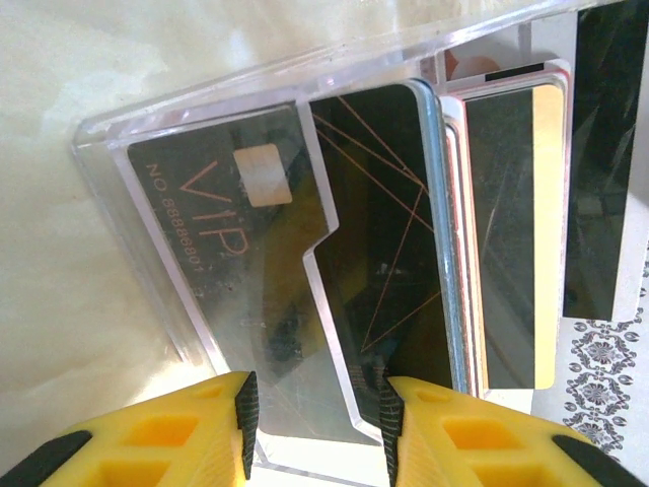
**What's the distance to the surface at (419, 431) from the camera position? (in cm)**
6.5cm

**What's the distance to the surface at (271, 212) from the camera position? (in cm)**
7.5cm

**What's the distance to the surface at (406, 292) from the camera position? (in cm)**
7.6cm

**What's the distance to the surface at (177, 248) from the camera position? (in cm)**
8.4cm

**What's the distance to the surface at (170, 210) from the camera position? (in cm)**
7.9cm

